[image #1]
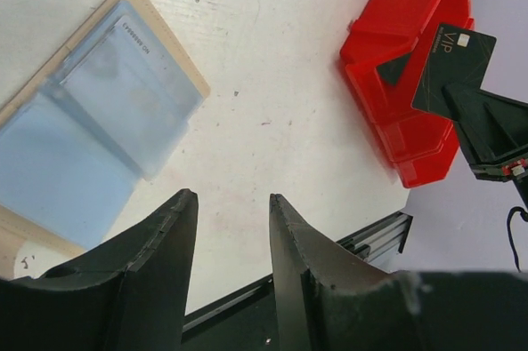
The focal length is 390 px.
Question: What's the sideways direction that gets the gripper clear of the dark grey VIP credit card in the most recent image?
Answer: Left.

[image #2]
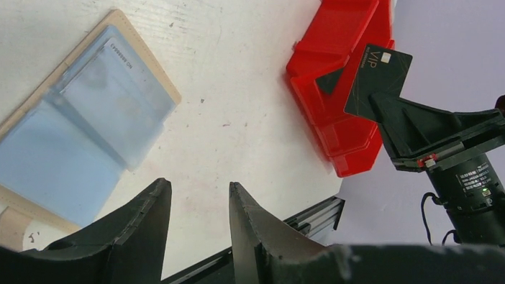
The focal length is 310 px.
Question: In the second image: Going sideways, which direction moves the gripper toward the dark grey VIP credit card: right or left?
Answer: Right.

